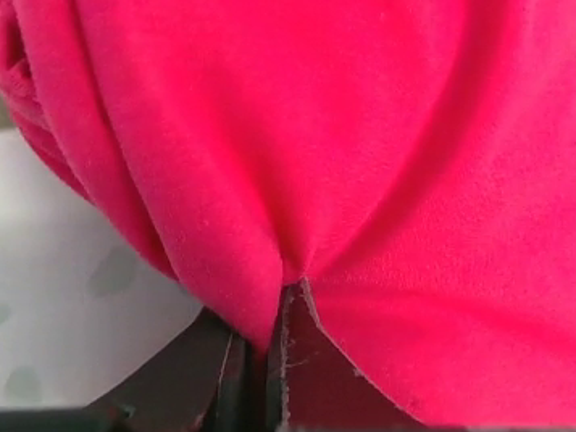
the pink cloth seen at [260, 110] distance to camera (inches): 4.9
less depth (the spot at [492, 390] vs the spot at [378, 202]): spot at [378, 202]
the spot at [54, 405] / the pink cloth seen at [260, 110] distance (inches): 3.1
the spot at [281, 68] camera depth (inches): 4.9
